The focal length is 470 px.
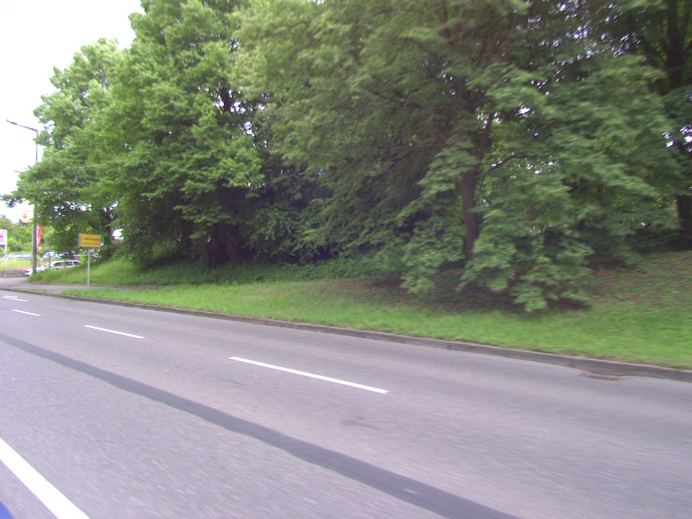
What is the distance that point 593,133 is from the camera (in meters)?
9.70

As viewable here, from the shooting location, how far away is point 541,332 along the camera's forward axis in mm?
8502

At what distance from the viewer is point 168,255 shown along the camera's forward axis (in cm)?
3178

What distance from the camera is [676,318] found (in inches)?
350

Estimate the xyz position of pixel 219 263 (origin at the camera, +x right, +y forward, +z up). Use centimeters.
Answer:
(-721, 2667, -25)

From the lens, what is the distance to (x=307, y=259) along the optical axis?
22298mm

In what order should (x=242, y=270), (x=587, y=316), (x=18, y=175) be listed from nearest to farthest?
(x=587, y=316), (x=242, y=270), (x=18, y=175)

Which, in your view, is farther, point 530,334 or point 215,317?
point 215,317

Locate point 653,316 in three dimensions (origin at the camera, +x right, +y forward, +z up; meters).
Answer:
(5.92, 9.08, -1.07)

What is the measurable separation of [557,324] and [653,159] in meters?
4.88

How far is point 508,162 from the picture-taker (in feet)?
42.9

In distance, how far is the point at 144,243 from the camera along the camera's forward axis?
27372 mm

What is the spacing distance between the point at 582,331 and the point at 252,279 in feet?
54.5

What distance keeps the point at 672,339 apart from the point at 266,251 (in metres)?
17.5

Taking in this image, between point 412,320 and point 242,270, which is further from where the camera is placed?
point 242,270

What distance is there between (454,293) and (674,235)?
9996mm

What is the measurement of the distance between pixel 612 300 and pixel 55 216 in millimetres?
33164

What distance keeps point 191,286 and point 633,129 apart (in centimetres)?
1661

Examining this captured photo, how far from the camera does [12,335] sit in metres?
9.44

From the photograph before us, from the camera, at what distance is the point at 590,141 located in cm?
934

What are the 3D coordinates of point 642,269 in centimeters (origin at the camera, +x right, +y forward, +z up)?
(706, 1121, -22)

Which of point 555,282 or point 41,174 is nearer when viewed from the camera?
point 555,282

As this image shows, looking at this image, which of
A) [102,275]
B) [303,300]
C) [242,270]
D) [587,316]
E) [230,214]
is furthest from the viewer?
[102,275]
